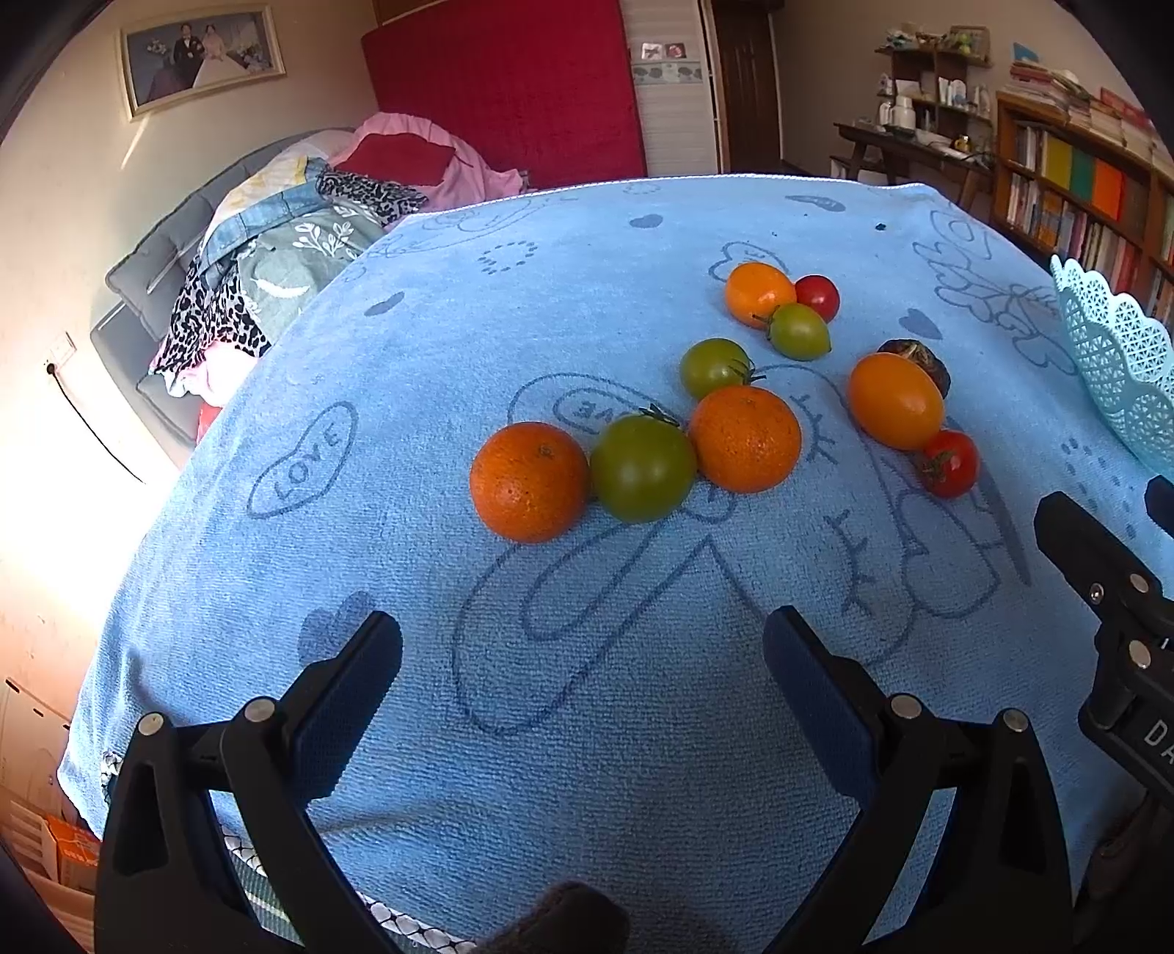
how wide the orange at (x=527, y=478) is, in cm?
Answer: 4 centimeters.
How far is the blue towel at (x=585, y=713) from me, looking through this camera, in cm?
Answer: 11 centimeters.
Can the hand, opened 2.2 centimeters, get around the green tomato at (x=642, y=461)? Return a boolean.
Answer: False
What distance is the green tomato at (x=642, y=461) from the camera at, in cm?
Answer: 14 centimeters.
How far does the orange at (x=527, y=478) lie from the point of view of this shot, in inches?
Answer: 5 inches.
